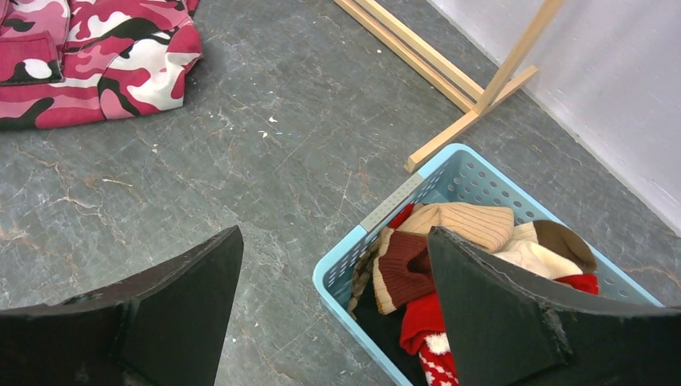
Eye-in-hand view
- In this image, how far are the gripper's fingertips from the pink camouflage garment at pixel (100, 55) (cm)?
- ~42.2 cm
